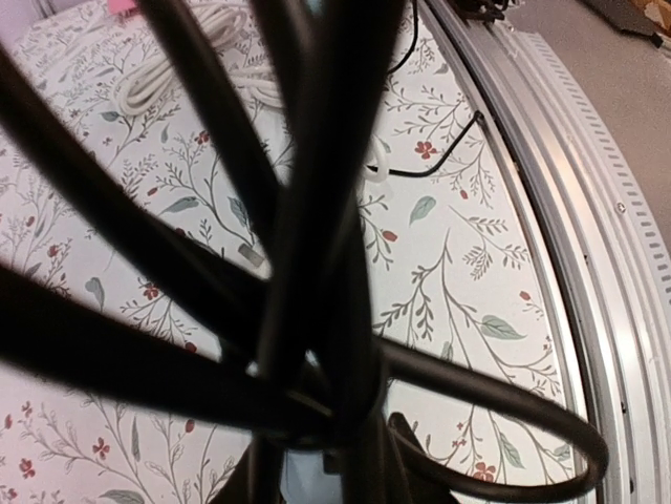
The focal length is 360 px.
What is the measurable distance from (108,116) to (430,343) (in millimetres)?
357

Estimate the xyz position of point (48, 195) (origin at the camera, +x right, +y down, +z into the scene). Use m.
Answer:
(-0.261, -0.047, 0.256)

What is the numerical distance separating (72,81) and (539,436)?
0.581 meters

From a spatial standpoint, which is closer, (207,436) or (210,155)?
(207,436)

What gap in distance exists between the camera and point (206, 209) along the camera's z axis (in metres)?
0.248

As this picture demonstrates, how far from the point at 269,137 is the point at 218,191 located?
0.208 feet

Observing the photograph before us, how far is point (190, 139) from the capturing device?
27.9cm

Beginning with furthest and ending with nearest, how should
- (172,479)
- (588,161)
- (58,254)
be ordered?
(588,161) > (58,254) > (172,479)

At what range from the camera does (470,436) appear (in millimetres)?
183

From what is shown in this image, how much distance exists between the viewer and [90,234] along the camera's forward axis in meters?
0.240

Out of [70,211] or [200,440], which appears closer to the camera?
[200,440]

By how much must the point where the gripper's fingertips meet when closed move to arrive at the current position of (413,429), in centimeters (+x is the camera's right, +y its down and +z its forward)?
(4.7, 5.3, 9.3)

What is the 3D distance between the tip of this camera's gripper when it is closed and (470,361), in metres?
0.140

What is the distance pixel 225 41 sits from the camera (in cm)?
34.5

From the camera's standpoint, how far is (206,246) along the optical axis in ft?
0.775

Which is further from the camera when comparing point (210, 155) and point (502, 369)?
point (210, 155)

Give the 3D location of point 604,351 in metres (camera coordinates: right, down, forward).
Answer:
(0.199, 0.076, 0.201)

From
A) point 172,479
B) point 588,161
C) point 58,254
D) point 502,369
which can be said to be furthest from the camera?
point 588,161

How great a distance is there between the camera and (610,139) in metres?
0.291

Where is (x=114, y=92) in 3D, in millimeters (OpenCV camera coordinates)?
(-234, -165, 312)

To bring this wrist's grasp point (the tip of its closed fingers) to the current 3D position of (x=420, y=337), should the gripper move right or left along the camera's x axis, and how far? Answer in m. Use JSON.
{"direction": "right", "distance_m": 0.054}

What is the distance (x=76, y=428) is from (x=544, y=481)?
0.308 metres

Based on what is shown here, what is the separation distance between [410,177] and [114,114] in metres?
0.292

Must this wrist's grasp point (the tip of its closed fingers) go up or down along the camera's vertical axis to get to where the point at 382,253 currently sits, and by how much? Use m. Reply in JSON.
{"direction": "up", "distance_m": 0.048}

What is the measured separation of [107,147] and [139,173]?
2.37 inches

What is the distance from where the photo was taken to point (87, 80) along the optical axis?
13.01 inches

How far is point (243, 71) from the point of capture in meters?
0.319
